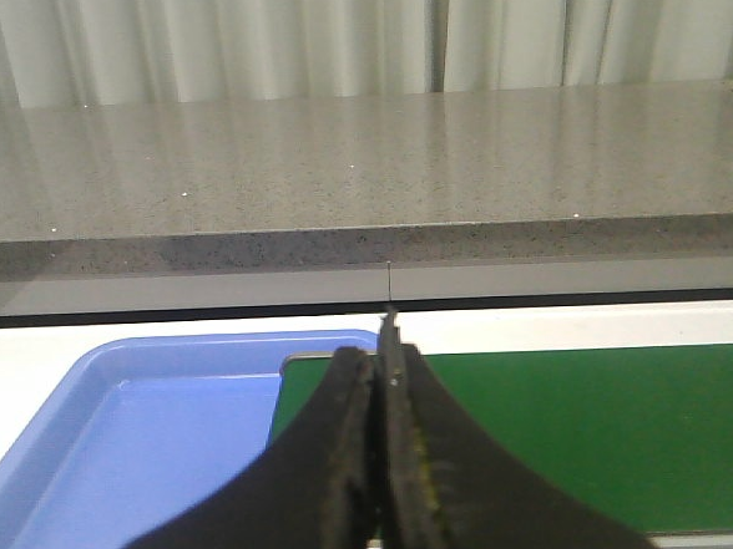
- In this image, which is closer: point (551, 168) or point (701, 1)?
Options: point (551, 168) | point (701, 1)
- point (551, 168)
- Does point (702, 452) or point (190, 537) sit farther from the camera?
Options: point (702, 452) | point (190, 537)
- point (702, 452)
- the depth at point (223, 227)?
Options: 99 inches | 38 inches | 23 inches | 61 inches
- 23 inches
